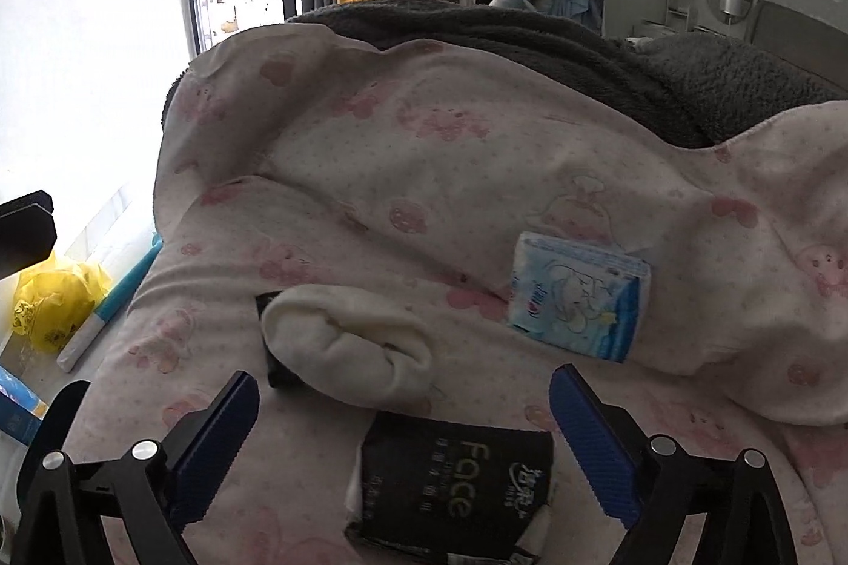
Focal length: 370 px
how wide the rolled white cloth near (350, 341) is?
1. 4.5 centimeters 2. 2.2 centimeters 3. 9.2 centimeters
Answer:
1. 4.5 centimeters
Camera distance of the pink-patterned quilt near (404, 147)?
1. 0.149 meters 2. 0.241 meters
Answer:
2. 0.241 meters
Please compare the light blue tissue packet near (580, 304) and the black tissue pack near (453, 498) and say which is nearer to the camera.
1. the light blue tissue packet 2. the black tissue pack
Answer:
2. the black tissue pack
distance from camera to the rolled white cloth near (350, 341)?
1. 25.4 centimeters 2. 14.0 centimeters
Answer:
2. 14.0 centimeters
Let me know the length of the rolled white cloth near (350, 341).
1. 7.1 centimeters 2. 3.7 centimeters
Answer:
1. 7.1 centimeters
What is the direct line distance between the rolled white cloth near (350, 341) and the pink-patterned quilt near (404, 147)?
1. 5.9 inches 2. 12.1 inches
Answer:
1. 5.9 inches
